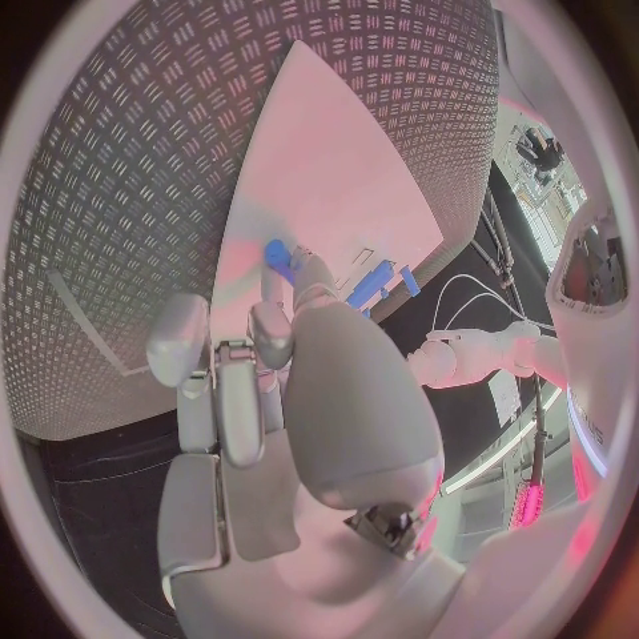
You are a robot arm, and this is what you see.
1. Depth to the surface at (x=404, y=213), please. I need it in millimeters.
approximately 159 mm
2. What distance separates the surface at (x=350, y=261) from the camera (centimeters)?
approximately 17.7 cm
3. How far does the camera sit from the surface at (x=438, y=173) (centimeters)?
approximately 13.3 cm
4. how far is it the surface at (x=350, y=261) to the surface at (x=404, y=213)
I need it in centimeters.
approximately 7.1 cm
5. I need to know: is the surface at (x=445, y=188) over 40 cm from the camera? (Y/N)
N
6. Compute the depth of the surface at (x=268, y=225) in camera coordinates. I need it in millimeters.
approximately 102 mm
